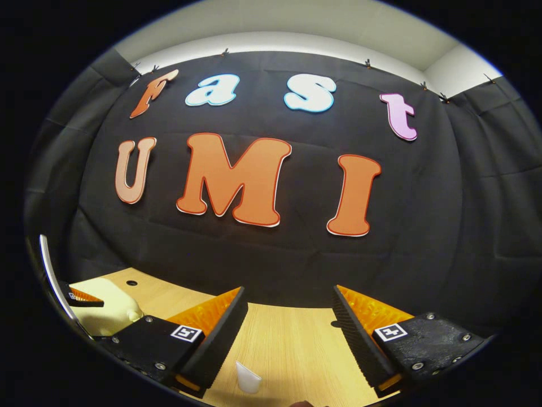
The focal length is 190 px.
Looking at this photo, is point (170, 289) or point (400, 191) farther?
point (170, 289)

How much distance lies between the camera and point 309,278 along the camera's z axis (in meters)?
0.541

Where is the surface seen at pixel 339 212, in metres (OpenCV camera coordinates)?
(0.205, 0.031, 0.516)

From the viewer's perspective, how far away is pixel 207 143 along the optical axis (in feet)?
1.715

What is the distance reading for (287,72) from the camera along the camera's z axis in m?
0.523

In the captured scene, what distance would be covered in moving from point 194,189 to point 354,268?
59.8cm

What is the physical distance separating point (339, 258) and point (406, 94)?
81.8cm

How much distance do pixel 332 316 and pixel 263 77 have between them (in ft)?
3.466

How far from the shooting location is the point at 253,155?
51.3 cm

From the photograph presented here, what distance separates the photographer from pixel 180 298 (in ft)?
1.714

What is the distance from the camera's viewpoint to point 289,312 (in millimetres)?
545

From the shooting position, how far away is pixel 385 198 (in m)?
0.509

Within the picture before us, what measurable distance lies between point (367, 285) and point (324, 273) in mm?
195

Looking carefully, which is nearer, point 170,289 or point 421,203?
point 421,203

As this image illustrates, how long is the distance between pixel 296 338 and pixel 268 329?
9.4 cm

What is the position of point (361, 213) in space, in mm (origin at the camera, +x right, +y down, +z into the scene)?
(281, 34, 514)

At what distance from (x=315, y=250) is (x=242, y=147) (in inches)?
16.62

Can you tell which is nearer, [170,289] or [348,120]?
[348,120]

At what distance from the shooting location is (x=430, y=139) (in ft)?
1.542

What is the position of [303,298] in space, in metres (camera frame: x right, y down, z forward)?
(0.110, 0.385, 0.558)

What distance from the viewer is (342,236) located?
0.520m
